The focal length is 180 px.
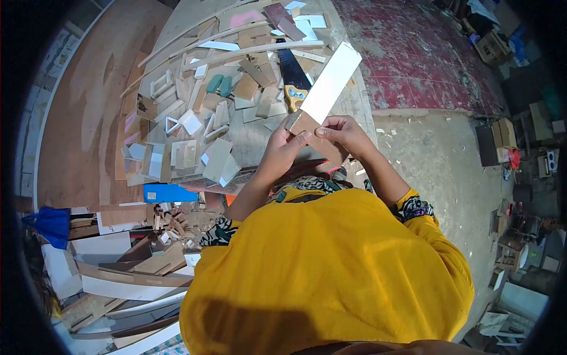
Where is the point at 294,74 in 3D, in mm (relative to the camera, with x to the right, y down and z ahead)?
(3, -397, 578)

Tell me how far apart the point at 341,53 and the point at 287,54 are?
422 millimetres

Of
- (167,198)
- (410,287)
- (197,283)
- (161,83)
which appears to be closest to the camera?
(410,287)

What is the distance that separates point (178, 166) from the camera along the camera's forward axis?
569mm

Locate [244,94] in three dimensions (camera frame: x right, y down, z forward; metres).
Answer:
(-0.179, -0.324, 0.591)

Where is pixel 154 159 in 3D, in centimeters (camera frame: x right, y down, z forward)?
(-58.9, -10.5, 60.4)

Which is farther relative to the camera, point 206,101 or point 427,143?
point 427,143

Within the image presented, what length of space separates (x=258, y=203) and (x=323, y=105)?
22.7cm

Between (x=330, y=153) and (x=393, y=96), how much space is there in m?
1.20

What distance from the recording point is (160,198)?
1.12 m

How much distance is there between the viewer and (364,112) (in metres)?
0.58

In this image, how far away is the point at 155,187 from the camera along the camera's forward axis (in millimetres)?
1069

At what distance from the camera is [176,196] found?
120.7cm

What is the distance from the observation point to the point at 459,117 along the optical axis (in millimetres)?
1133

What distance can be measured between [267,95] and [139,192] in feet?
3.69

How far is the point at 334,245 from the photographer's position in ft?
0.68

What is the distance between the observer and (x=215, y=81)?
0.60m

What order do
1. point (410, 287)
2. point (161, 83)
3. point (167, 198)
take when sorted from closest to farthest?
point (410, 287), point (161, 83), point (167, 198)

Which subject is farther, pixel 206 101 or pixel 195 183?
pixel 195 183

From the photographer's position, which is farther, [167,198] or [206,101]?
[167,198]

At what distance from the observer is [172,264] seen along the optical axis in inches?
44.53

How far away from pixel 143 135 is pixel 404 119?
176.7 centimetres

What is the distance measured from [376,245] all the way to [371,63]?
1542mm
